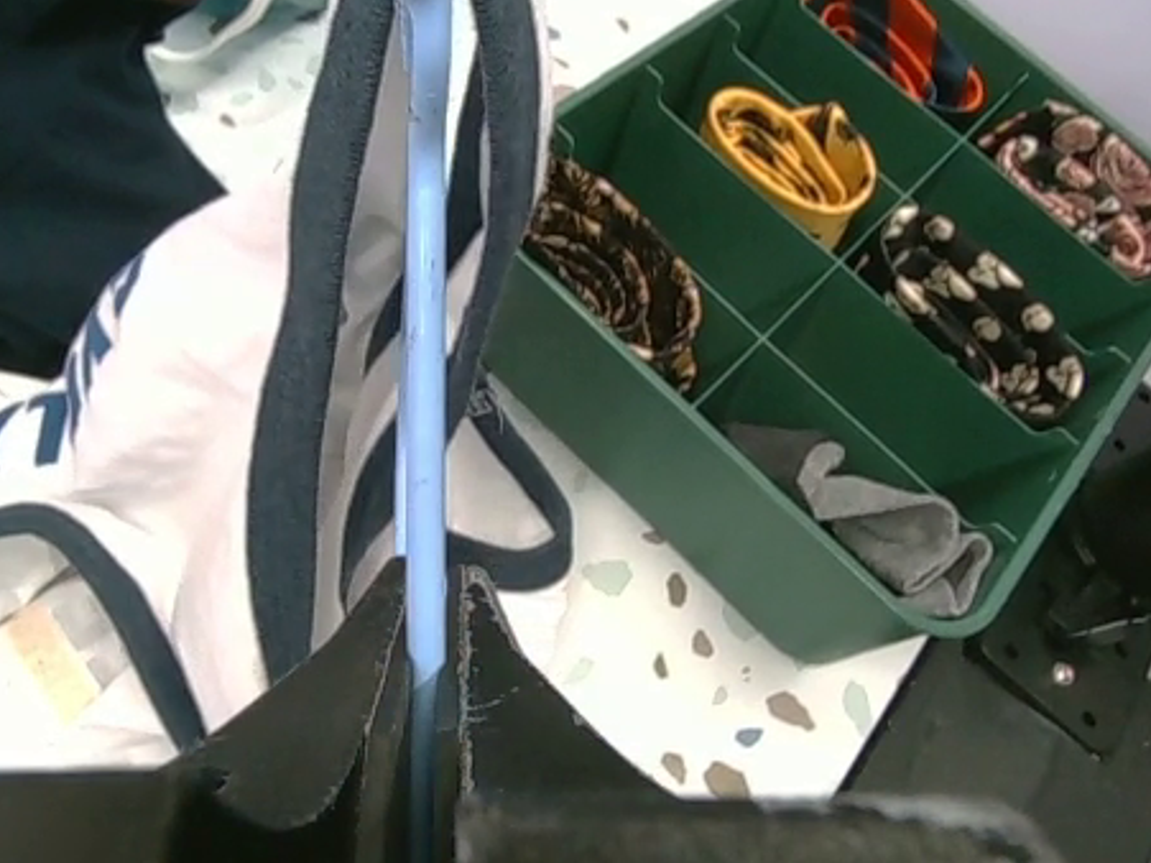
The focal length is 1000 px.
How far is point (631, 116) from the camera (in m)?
0.431
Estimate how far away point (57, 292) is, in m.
0.329
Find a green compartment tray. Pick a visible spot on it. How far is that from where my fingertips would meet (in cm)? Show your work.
Where the fingertips would meet: at (438, 591), depth: about 14.8 cm
Green compartment tray: at (802, 322), depth: about 41.7 cm
Forward = object depth - fingertip depth = 41.7 - 14.8 = 26.9 cm
Right of the fingertips: about 13.8 cm
Down from the fingertips: about -6.8 cm
Distance = sqrt(forward^2 + right^2 + down^2) = sqrt(26.9^2 + 13.8^2 + (-6.8)^2) = 31.0 cm
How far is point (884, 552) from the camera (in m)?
0.354
